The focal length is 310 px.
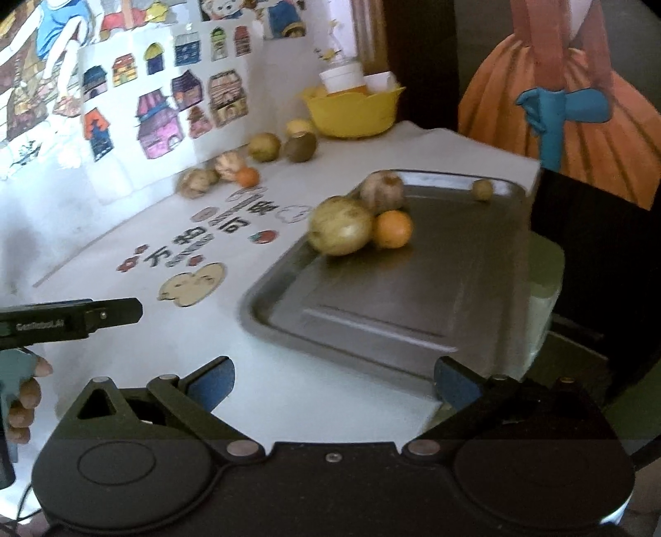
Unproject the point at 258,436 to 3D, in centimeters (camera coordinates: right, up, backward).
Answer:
(-4.5, -9.0, -16.5)

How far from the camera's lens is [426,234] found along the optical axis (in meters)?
0.292

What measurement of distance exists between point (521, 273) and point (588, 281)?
0.793 metres

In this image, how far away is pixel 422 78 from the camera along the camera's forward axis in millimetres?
671

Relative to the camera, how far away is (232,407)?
180 millimetres

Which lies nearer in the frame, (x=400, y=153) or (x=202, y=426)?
(x=202, y=426)

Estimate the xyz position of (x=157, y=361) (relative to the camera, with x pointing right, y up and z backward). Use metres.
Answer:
(-0.140, -0.060, -0.211)

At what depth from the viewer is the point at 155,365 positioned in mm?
208

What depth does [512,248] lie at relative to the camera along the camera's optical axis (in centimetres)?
24.2

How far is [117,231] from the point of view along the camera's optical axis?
388 millimetres

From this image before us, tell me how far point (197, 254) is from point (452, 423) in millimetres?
317

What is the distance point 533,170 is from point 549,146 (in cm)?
32.0

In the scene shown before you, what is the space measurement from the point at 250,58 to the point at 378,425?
609mm

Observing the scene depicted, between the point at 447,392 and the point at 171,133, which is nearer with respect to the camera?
the point at 447,392

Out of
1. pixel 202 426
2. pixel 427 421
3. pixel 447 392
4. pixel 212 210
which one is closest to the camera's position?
pixel 202 426

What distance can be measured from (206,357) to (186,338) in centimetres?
3.1

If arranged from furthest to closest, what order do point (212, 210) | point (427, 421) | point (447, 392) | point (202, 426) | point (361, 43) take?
point (361, 43) > point (212, 210) > point (427, 421) > point (447, 392) > point (202, 426)

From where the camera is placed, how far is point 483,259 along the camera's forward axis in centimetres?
24.8

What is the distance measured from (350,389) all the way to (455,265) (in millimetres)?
140

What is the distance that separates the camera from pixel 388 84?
1.704 ft

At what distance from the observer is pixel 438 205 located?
1.085 ft

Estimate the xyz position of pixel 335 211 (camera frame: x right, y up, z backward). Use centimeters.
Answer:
(0.1, 6.1, -25.1)

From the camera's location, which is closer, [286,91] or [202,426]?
[202,426]
